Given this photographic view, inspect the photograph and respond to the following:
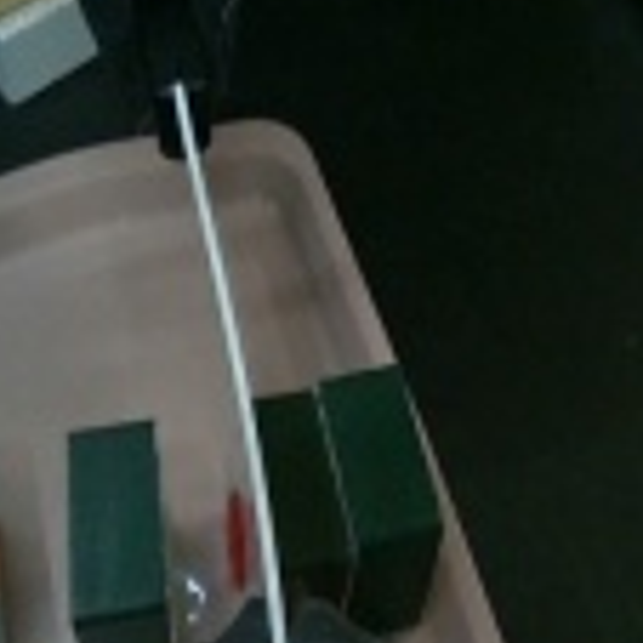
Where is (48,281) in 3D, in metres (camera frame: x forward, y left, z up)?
(0.309, 0.096, 0.010)

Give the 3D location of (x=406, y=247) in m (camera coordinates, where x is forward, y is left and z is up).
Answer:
(0.331, -0.030, 0.019)

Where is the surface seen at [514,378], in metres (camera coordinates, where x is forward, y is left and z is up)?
(0.302, -0.064, -0.015)

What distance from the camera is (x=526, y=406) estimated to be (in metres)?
0.30

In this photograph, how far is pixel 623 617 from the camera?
25.9 centimetres

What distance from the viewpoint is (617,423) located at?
0.29 m

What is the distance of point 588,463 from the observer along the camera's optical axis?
286 millimetres

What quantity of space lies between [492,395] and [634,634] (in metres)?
0.07

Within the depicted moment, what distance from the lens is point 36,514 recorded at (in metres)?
0.26

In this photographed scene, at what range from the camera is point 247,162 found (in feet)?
1.06

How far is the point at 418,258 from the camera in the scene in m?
0.33

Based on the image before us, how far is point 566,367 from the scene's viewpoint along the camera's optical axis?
306 mm

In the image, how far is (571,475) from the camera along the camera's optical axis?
0.931 feet
